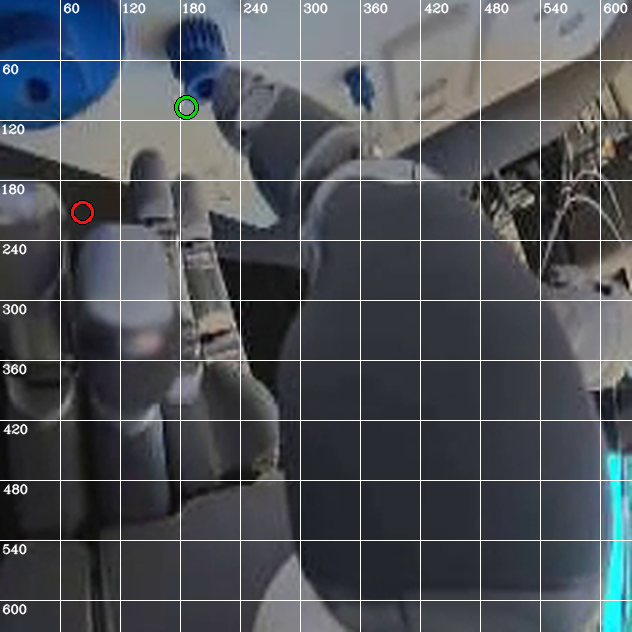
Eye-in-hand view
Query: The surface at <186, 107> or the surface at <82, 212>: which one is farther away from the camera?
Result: the surface at <82, 212>
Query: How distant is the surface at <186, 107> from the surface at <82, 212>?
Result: 11.0 cm
